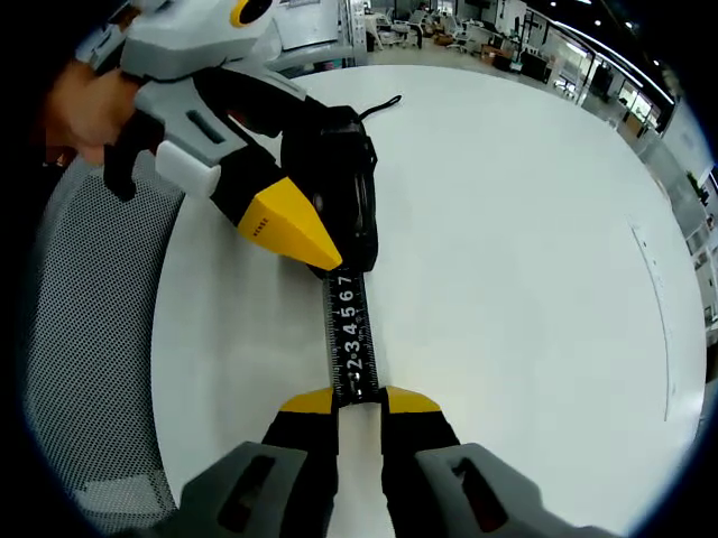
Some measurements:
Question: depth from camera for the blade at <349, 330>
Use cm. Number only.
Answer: 12.6

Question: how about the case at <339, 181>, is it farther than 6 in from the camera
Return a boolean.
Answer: False

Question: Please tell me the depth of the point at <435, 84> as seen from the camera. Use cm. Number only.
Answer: 28.2

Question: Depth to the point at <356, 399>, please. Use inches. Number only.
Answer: 4.4

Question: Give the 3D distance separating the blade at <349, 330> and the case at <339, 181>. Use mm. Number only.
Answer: 77

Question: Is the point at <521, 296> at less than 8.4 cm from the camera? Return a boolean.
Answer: False

